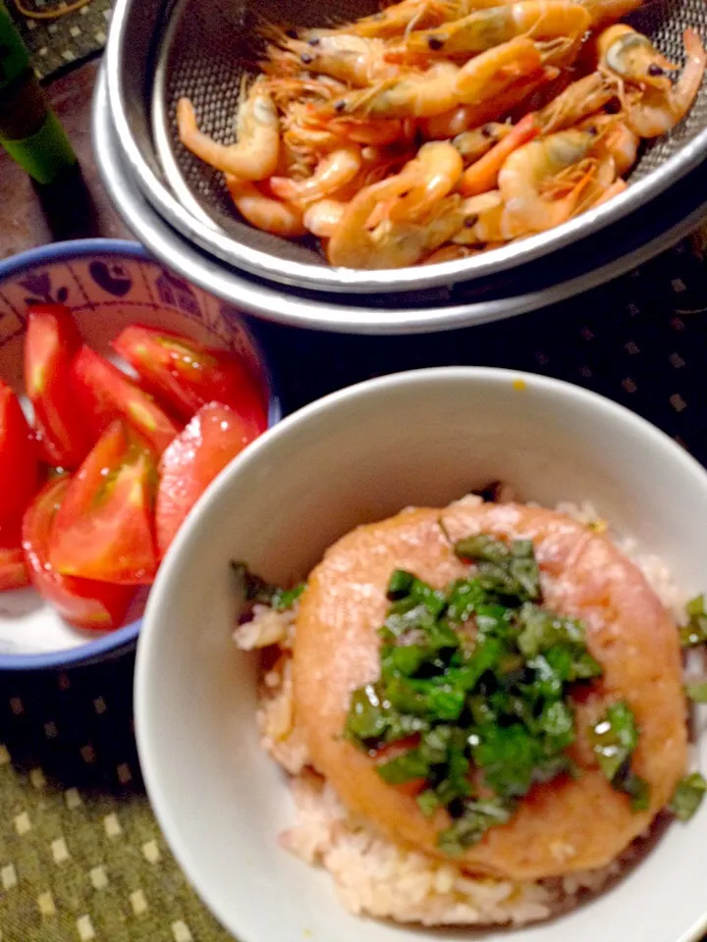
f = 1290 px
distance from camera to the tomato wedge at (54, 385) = 36.6 centimeters
